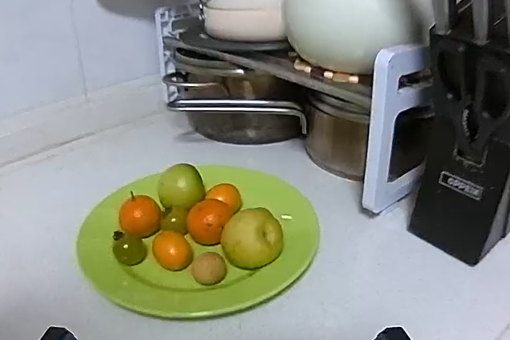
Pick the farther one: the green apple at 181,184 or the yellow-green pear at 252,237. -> The green apple
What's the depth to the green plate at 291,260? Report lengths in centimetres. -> 36.7cm
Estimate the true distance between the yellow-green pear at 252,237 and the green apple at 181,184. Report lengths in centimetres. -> 10.7cm
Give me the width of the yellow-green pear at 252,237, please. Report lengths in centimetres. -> 5.2cm
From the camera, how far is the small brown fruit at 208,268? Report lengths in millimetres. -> 356mm
